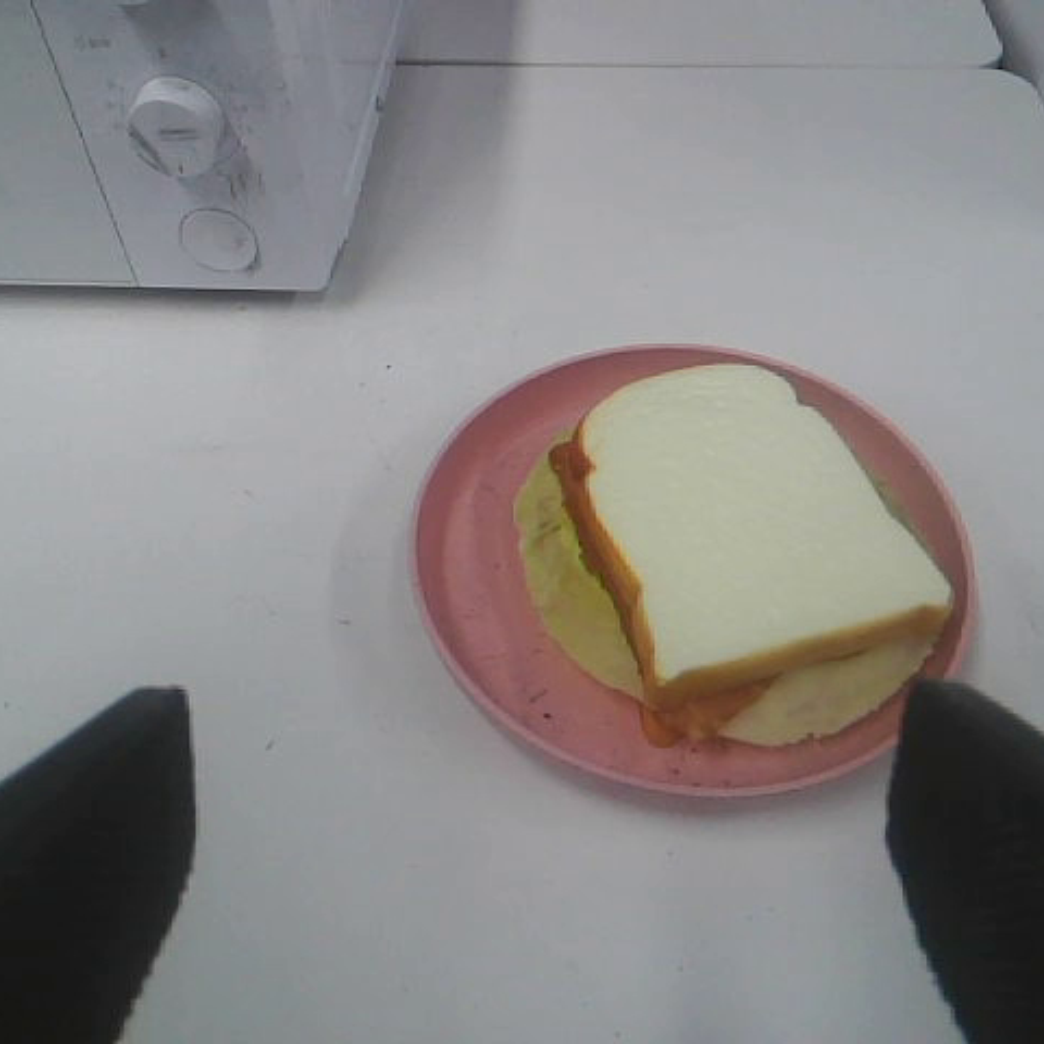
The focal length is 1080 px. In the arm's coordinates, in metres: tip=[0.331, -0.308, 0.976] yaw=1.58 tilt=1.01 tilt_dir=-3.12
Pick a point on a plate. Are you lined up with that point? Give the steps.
Plate: at (481, 590)
Spot straight below the gripper: below the picture
Offset right in the picture ≈ -0.022 m
Offset up in the picture ≈ 0.174 m
Picture right, in the arm's axes = (cos(yaw), sin(yaw)) = (cos(1.58), sin(1.58)) = (-0.009, 1.000)
Picture up, in the arm's axes = (-sin(yaw), cos(yaw)) = (-1.000, -0.009)
Move = offset right × picture right + offset up × picture up = -0.022 × (-0.009, 1.000) + 0.174 × (-1.000, -0.009) = (-0.174, -0.024) m
New position = tip + move = (0.331, -0.308) + (-0.174, -0.024) = (0.157, -0.332) m
Distance to move = √((-0.174)² + (-0.024)²) = 0.176 m
Lined up (within 0.02 m)? 0.176 ≥ 0.02, so no
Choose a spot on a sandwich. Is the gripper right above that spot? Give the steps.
Sandwich: at (740, 533)
Spot straight below the gripper: below the picture
Offset right in the picture ≈ 0.072 m
Offset up in the picture ≈ 0.167 m
Picture right, in the arm's axes = (cos(yaw), sin(yaw)) = (cos(1.58), sin(1.58)) = (-0.009, 1.000)
Picture up, in the arm's axes = (-sin(yaw), cos(yaw)) = (-1.000, -0.009)
Move = offset right × picture right + offset up × picture up = 0.072 × (-0.009, 1.000) + 0.167 × (-1.000, -0.009) = (-0.168, 0.070) m
New position = tip + move = (0.331, -0.308) + (-0.168, 0.070) = (0.163, -0.238) m
Distance to move = √((-0.168)² + 0.070²) = 0.182 m
Lined up (within 0.02 m)? 0.182 ≥ 0.02, so no
